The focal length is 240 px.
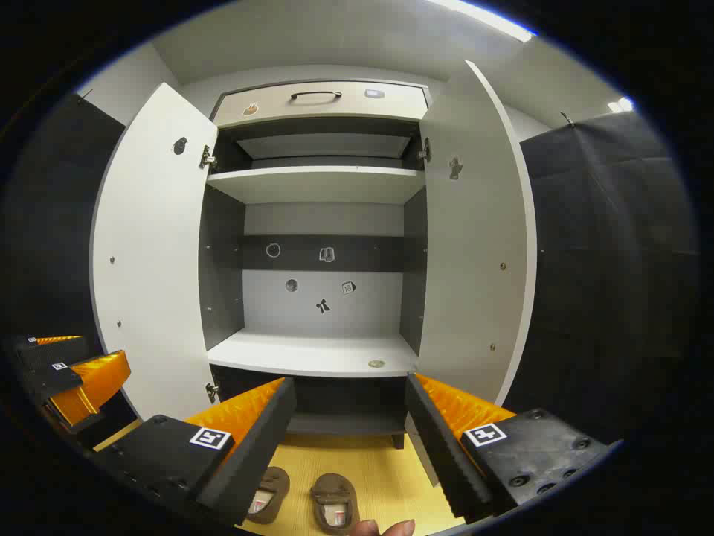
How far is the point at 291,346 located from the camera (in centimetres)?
55.0

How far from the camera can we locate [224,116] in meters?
0.371

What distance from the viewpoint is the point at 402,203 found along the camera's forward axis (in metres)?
0.678

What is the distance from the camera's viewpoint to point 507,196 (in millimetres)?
201

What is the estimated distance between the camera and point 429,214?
42.8cm

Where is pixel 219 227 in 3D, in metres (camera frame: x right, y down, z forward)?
(-0.336, -0.115, 0.505)

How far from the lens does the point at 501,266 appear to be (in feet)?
0.719

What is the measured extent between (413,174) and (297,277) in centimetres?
47.0

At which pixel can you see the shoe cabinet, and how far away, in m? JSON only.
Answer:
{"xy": [322, 223], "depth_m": 0.703}

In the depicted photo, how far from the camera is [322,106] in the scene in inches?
15.36

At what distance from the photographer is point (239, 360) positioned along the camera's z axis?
1.377ft

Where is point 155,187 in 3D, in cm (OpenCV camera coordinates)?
(-31.1, -14.5, 24.9)

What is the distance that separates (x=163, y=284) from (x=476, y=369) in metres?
0.483

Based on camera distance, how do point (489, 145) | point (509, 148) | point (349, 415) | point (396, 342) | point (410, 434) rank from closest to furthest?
1. point (509, 148)
2. point (489, 145)
3. point (410, 434)
4. point (349, 415)
5. point (396, 342)

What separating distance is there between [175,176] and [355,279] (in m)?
0.568

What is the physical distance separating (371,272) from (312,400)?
46.5 centimetres

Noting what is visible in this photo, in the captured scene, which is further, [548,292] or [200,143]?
[548,292]

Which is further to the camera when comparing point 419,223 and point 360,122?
point 419,223
